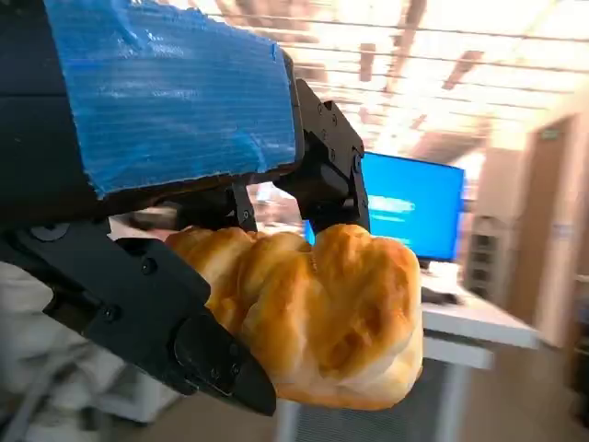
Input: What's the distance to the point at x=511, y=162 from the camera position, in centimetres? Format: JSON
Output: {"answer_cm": 390.8}
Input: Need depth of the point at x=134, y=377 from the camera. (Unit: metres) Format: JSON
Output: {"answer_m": 1.262}
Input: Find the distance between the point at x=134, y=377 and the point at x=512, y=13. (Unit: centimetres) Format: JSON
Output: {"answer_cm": 346.1}
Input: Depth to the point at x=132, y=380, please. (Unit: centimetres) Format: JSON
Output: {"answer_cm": 126.3}
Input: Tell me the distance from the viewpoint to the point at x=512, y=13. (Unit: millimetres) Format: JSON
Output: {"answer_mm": 2760}
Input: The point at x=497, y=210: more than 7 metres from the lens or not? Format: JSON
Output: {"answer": false}
